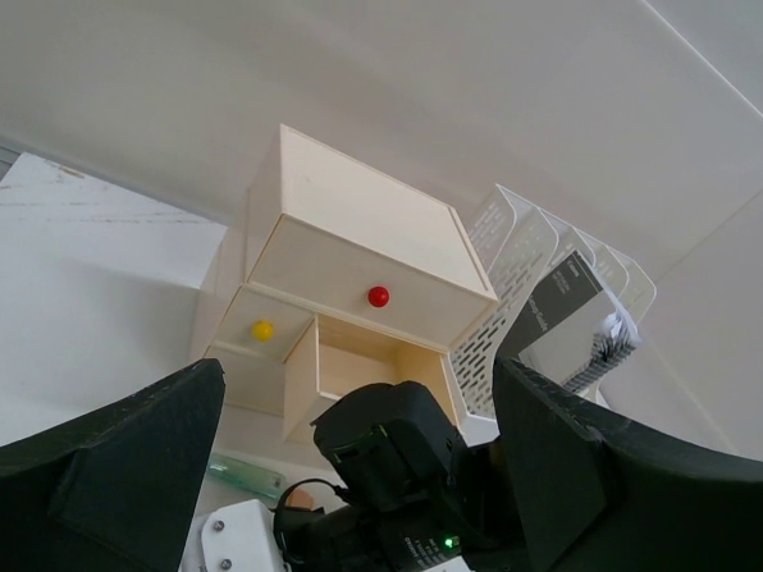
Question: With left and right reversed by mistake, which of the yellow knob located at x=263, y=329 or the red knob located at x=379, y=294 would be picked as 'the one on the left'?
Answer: the red knob

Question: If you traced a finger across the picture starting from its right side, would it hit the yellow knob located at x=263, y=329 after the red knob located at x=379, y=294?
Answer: yes

